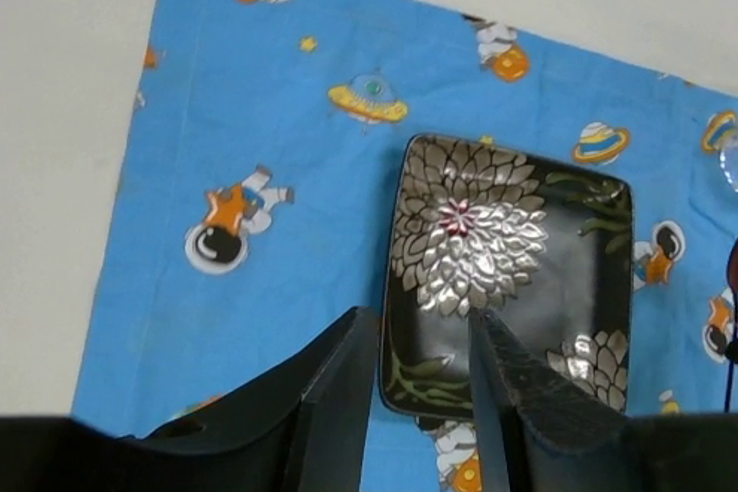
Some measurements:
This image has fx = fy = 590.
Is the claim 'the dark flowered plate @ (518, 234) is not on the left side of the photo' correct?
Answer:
yes
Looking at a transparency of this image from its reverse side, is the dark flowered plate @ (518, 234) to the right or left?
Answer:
left
